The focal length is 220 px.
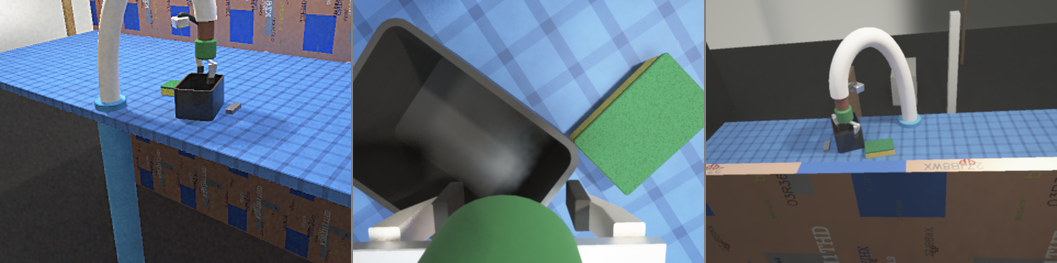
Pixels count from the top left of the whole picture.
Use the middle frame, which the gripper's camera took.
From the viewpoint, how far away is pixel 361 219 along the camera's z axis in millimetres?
226

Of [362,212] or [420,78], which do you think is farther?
[362,212]

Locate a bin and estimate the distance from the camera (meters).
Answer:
(445,127), 0.210 meters

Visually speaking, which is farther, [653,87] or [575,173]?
[575,173]

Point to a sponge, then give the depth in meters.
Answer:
[643, 123], 0.180 meters

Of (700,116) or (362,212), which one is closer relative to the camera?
(700,116)

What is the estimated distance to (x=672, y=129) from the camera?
0.180 meters

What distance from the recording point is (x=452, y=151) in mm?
213

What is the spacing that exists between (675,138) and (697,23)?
0.348 feet

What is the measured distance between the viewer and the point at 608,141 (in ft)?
0.598

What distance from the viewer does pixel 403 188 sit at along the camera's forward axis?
0.158 meters

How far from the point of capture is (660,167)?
8.34 inches

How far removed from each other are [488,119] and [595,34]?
122 mm

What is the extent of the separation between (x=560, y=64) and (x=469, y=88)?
0.281 feet

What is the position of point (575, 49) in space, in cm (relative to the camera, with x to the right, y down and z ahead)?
(4.2, -7.4, 20.2)

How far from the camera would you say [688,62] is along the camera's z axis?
0.201 metres

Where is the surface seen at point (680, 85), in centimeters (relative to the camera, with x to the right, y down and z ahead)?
(11.9, -3.6, 17.6)

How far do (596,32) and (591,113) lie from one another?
7.2cm

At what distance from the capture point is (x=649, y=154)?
0.598 ft
